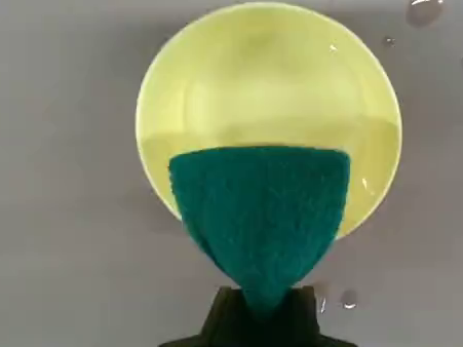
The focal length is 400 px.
[request] Looking at this photo, is the sponge or the dish farther from where the picture was taken? Format: JSON
[reply] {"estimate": "dish"}
[request] What's the actual width across the sponge? Answer in cm. Format: JSON
[reply] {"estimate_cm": 4.9}
